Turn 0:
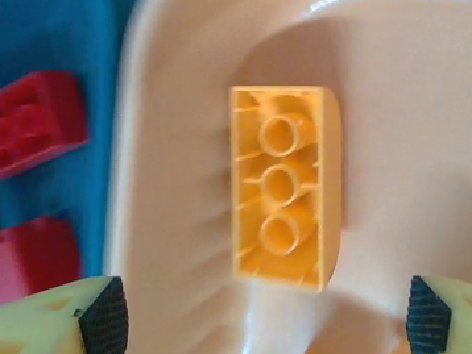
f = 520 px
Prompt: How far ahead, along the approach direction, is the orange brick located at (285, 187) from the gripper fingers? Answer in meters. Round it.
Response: approximately 0.07m

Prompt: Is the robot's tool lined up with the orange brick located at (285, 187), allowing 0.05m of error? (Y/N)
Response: Y

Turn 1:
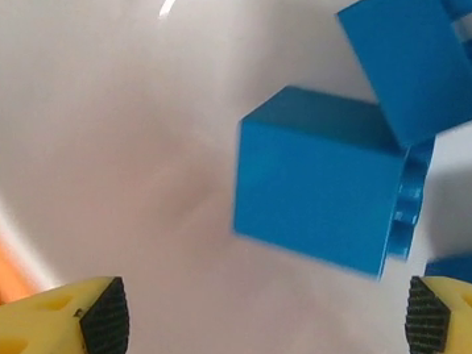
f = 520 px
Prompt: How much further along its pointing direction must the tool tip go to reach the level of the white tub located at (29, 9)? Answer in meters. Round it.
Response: approximately 0.04m

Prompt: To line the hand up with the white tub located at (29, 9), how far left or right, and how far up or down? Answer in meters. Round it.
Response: left: 0.05m, up: 0.04m

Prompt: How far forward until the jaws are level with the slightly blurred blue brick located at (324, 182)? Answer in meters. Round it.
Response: approximately 0.03m

